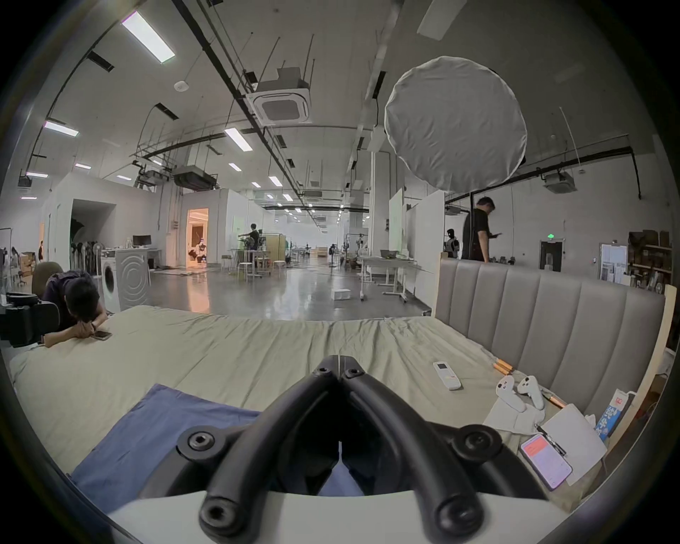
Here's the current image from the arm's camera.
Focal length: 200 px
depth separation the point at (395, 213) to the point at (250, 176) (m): 2.63
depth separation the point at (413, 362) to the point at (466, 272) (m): 0.20
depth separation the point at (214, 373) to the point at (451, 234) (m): 4.30
